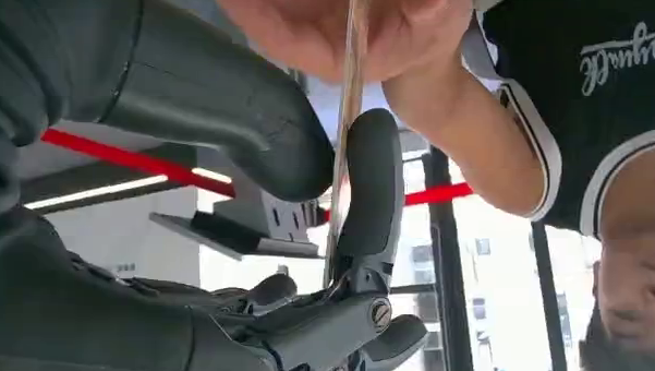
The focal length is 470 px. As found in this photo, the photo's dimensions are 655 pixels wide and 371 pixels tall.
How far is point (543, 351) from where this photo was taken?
2917 millimetres

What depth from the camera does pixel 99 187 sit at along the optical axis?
3.619m

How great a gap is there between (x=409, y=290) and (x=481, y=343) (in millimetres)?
618

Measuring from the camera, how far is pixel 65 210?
12.115 feet

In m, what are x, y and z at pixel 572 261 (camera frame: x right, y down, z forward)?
(1.589, 0.491, 2.962)

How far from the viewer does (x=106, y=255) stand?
3419 millimetres

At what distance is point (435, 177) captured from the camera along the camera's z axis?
3485 mm

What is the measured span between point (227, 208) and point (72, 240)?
2.917 meters

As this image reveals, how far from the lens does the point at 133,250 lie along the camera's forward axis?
10.920 feet

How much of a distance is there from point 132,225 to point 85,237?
0.463 meters

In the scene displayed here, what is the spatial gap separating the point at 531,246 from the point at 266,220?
2462mm

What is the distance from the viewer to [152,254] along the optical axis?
3.249 m

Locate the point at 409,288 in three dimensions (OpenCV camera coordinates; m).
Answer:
(0.605, 0.761, 3.427)

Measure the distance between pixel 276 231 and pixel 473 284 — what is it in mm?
2370

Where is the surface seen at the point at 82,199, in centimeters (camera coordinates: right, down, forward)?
(-187.8, 10.8, 367.5)

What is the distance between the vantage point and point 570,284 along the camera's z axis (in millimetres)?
2932

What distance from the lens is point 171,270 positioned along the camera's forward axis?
3.158 metres
